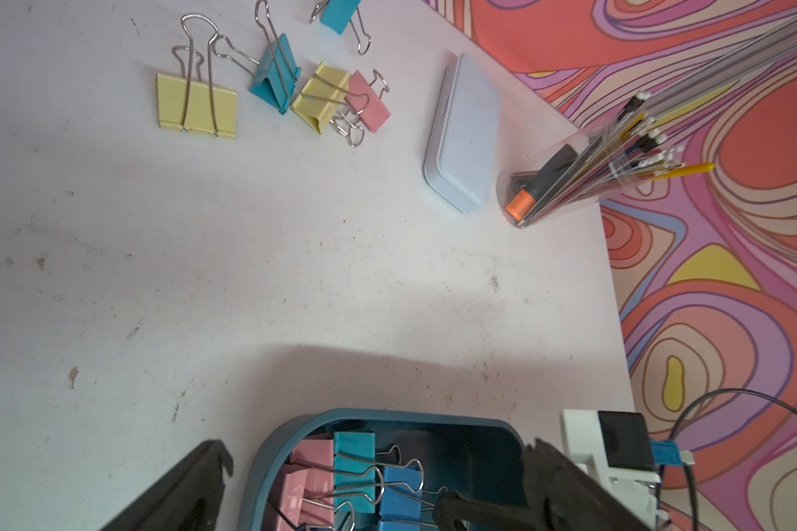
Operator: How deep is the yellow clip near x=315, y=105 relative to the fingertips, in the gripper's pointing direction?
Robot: 0.256 m
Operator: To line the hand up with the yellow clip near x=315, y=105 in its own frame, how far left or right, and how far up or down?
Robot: left: 0.050 m and up: 0.090 m
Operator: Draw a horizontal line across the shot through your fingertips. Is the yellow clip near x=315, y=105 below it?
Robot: no
